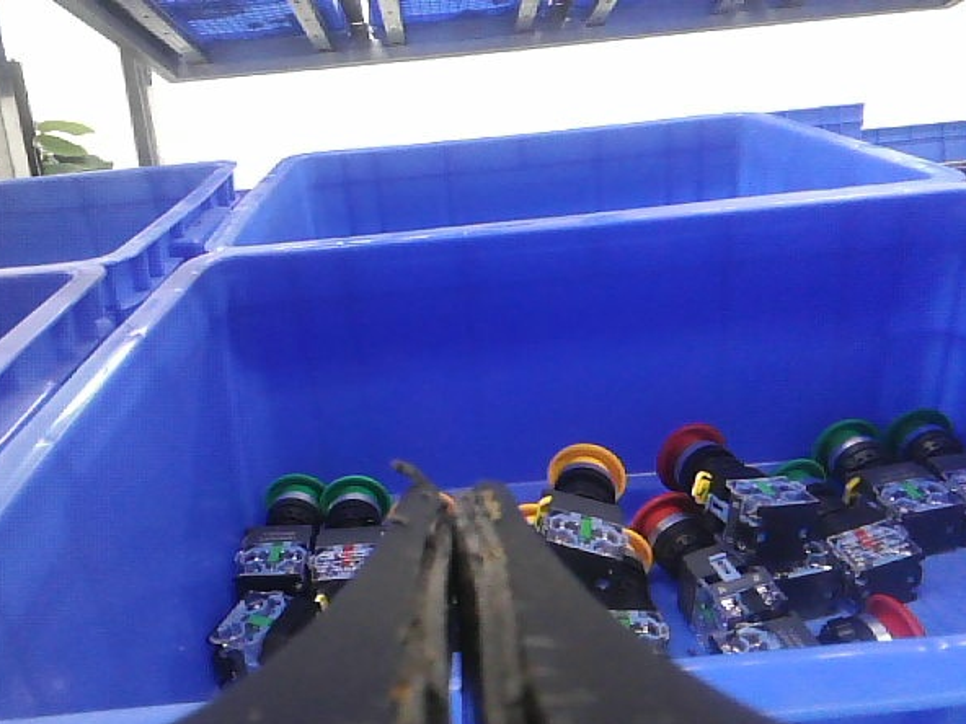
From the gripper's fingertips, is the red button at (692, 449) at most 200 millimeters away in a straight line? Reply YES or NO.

NO

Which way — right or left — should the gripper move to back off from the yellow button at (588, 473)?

left

